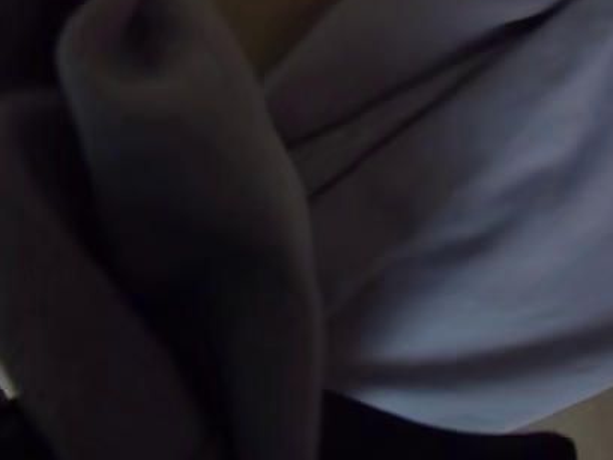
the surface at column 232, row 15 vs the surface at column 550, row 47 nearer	the surface at column 550, row 47
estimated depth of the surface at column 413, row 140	21.6 cm
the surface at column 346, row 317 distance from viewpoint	25.0 cm
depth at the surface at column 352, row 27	21.6 cm
